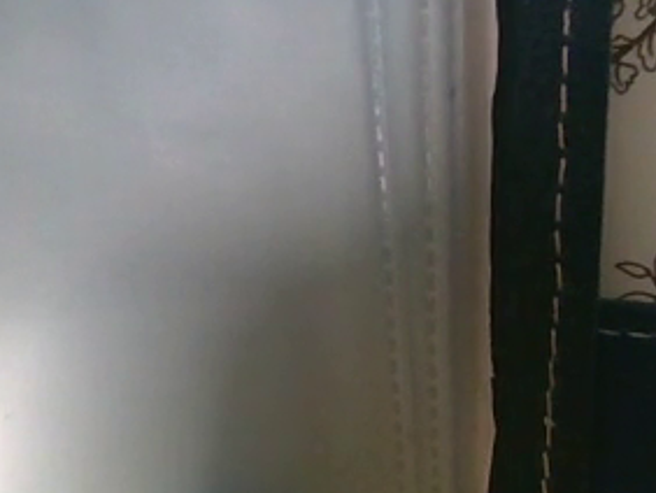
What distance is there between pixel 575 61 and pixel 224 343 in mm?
39

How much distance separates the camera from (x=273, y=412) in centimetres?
8.6

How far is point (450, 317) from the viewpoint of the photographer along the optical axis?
82 mm

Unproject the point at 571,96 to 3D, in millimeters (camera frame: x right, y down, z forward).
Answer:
(20, -12, 78)

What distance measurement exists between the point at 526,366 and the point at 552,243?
0.037 feet

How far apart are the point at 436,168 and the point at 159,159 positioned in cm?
2.4

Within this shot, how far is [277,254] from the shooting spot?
0.268 ft

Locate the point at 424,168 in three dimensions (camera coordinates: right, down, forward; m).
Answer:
(0.008, -0.007, 0.079)

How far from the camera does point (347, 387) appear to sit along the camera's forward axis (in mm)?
84

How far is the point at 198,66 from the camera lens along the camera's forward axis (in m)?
0.077

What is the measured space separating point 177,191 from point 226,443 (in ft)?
0.082

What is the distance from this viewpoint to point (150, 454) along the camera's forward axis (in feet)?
0.292

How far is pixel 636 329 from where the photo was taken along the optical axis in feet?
0.270

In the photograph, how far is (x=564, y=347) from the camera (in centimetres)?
8.2

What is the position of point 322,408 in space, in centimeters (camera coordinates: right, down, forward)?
(-0.1, 1.5, 8.5)

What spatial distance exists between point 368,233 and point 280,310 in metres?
0.011

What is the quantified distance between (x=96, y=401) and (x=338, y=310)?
26 millimetres

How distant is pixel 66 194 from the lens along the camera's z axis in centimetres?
8.3
